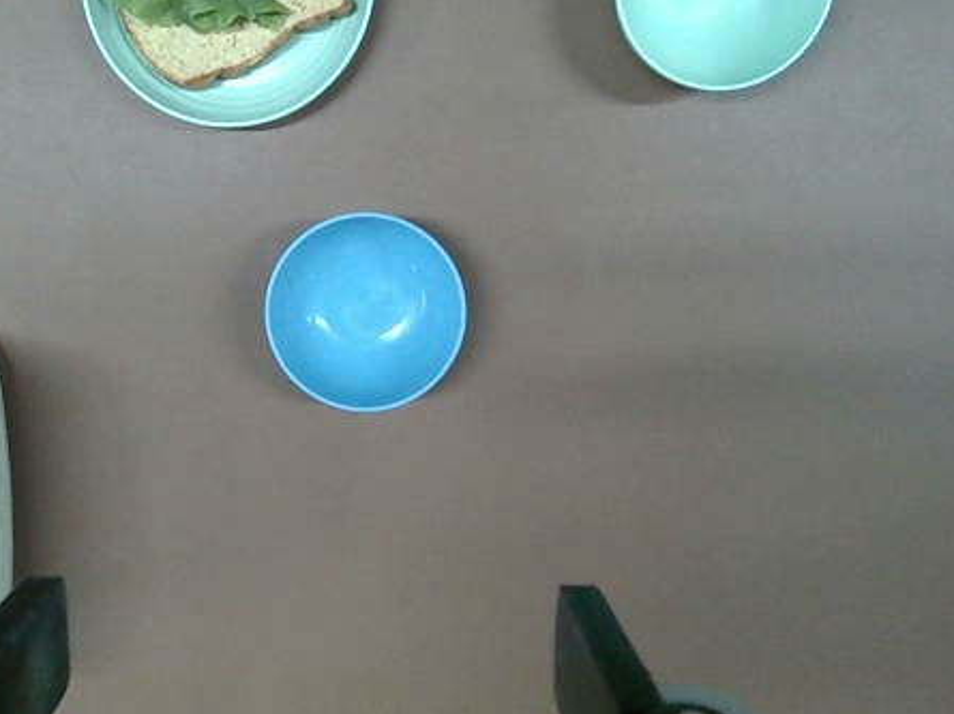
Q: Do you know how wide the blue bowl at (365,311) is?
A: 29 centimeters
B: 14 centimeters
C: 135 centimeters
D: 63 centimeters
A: B
